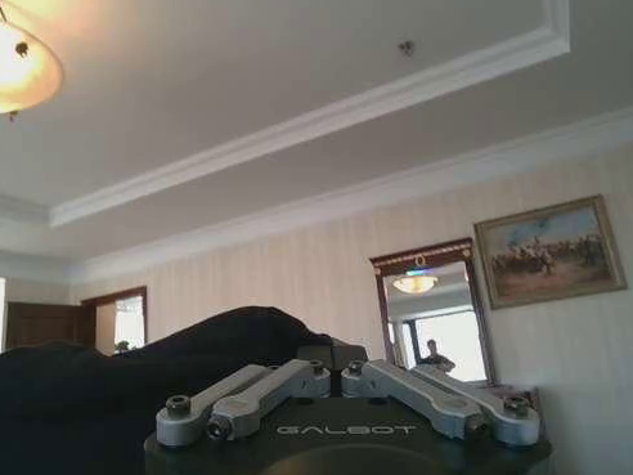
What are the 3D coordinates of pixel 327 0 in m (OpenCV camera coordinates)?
(0.045, -1.018, 2.158)

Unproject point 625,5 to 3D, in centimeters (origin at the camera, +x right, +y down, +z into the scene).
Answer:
(136.5, -102.5, 224.1)

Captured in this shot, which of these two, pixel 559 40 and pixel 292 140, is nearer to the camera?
pixel 559 40

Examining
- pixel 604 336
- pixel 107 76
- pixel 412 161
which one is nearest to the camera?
pixel 107 76

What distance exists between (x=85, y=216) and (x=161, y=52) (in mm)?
2082

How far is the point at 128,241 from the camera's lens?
4.680 meters

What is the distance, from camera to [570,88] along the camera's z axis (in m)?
2.869

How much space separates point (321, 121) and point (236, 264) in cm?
177.5

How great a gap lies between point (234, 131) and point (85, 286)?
300.2 centimetres

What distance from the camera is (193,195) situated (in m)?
3.745

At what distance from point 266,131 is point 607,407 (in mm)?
2612

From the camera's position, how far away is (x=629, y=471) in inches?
111.70

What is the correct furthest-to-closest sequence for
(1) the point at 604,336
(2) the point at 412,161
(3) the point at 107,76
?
1. (2) the point at 412,161
2. (1) the point at 604,336
3. (3) the point at 107,76

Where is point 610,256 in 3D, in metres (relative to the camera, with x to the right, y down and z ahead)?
(1.786, 0.117, 3.092)

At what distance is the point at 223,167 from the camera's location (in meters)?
3.347

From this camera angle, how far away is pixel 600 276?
121.99 inches

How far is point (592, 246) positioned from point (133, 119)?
2.879 metres

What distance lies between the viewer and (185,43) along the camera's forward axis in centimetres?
230.9

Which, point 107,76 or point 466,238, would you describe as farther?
point 466,238

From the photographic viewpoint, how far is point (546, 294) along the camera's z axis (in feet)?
10.536

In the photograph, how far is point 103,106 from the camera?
8.928 feet

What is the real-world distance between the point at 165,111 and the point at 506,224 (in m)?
2.291
